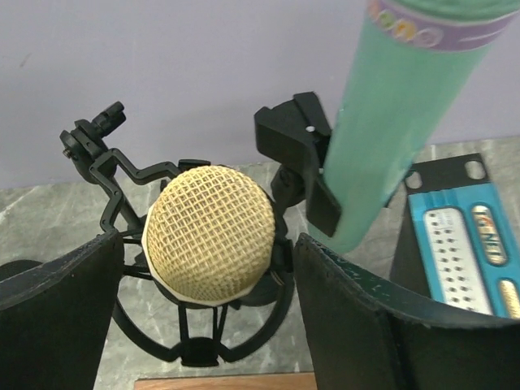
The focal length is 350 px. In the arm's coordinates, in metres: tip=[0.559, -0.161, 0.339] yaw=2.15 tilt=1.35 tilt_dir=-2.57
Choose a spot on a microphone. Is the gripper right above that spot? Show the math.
Microphone: at (210, 227)
Going straight down, the gripper lands at: (208, 238)
Offset right in the image ≈ 0.001 m
Offset up in the image ≈ -0.006 m, ignoring height (the point only appears above the landing spot because of the viewpoint)
Image right, in the arm's axes = (cos(yaw), sin(yaw)) = (cos(2.15), sin(2.15)) = (-0.547, 0.837)
Image up, in the arm's axes = (-sin(yaw), cos(yaw)) = (-0.837, -0.547)
Move = offset right × image right + offset up × image up = 0.001 × (-0.547, 0.837) + (-0.006) × (-0.837, -0.547) = (0.004, 0.004) m
New position = tip + move = (0.559, -0.161) + (0.004, 0.004) = (0.563, -0.157) m
Length of the move = √(0.004² + 0.004²) = 0.006 m
Lined up (within 0.02 m)? 0.006 < 0.02, so yes
